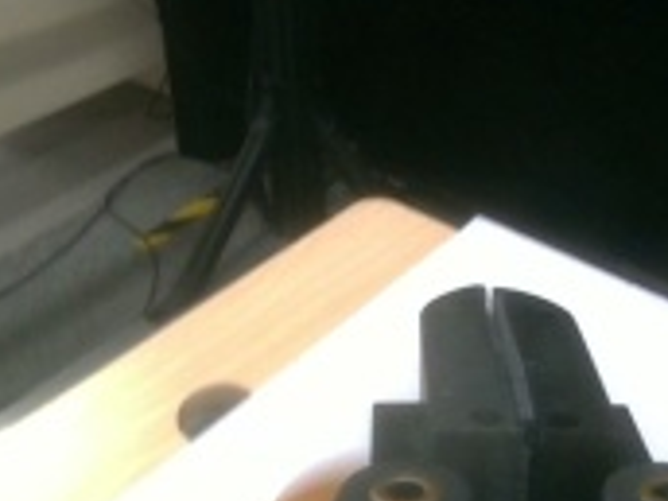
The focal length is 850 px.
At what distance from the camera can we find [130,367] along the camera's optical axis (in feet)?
1.795

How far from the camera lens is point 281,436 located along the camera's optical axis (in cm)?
47.1

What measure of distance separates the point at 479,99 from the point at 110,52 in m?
0.976

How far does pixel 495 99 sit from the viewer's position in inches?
43.27

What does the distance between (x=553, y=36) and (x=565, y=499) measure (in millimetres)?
973

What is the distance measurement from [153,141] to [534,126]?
1.286m

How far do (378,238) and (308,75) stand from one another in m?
0.872

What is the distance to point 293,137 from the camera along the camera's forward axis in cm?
155.3

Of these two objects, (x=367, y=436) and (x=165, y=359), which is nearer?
(x=367, y=436)

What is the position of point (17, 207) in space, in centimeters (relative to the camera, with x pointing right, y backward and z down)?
(-67.9, -189.9, -8.9)

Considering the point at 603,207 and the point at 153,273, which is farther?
the point at 153,273

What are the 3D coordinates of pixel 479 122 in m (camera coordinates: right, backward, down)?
(0.199, -1.143, -0.172)

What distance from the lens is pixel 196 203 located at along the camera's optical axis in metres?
1.925

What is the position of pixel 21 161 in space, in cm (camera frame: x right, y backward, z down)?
(-71.7, -203.7, -20.3)

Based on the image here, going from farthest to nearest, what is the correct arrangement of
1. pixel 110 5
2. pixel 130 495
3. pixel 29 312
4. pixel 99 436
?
pixel 110 5 → pixel 29 312 → pixel 99 436 → pixel 130 495

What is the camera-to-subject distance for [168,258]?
1767 millimetres

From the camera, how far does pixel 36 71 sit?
169.1 cm

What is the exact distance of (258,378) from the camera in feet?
1.761

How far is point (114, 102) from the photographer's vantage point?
2.257m

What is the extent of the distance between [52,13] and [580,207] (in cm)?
112.2

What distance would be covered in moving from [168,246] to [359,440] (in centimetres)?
138.7

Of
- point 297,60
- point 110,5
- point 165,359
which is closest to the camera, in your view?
point 165,359

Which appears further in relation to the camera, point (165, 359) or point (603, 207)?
point (603, 207)
